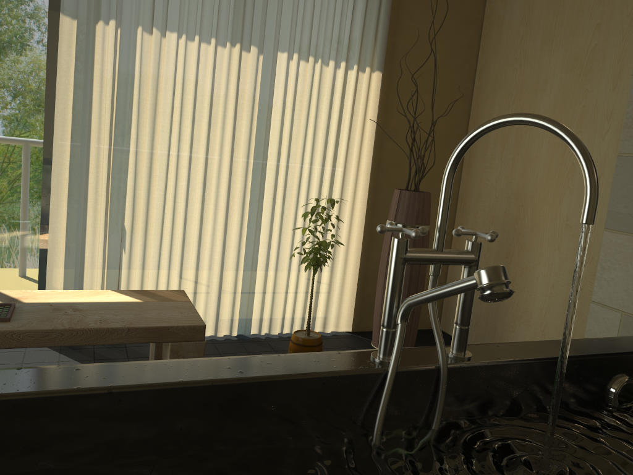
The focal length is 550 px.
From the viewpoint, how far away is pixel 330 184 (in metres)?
3.26

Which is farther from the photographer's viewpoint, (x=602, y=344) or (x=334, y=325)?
(x=334, y=325)

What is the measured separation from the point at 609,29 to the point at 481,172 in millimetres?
1075

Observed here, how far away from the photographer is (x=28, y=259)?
9.43ft

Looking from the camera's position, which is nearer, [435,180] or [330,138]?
[330,138]

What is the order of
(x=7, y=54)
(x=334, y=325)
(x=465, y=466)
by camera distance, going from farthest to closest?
(x=334, y=325) → (x=7, y=54) → (x=465, y=466)

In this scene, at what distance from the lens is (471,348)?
111 cm

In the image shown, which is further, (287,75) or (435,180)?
(435,180)

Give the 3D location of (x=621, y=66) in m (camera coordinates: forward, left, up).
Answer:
(2.59, -1.44, 0.77)

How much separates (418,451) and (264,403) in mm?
276

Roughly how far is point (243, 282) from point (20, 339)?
1399mm

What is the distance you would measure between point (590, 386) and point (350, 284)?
7.48 feet

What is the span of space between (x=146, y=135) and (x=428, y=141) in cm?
174

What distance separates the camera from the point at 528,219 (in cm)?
308

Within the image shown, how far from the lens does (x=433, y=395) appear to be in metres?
1.00

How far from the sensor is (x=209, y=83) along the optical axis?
9.48 ft

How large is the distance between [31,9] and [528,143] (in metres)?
2.70

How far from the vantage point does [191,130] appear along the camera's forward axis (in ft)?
9.49

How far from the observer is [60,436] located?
29.8 inches

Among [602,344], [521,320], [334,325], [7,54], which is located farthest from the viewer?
[334,325]

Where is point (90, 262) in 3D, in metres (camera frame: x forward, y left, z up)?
(2.80, 1.15, -0.17)

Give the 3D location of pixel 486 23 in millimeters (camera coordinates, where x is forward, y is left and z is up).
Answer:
(3478, -1081, 1306)

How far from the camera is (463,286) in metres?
0.85
